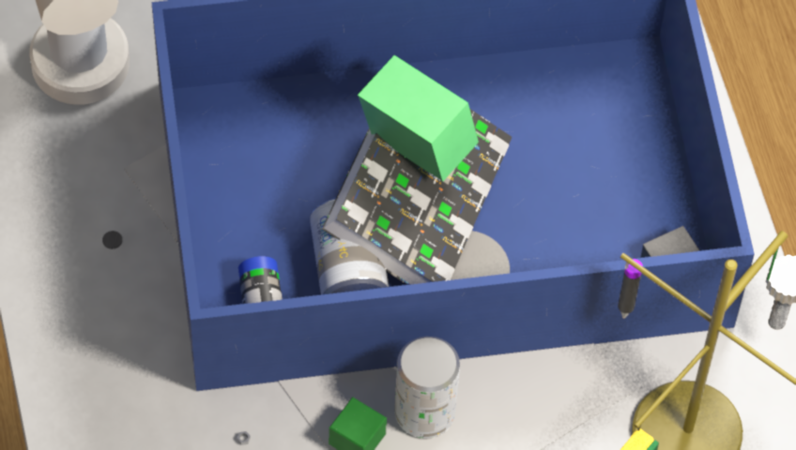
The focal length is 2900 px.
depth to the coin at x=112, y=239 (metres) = 3.25
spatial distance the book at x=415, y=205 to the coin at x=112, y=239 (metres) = 0.35
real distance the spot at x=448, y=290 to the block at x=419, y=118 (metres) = 0.20
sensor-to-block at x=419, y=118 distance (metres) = 3.12
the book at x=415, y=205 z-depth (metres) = 3.19
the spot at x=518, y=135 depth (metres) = 3.33
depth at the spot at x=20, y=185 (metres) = 3.28
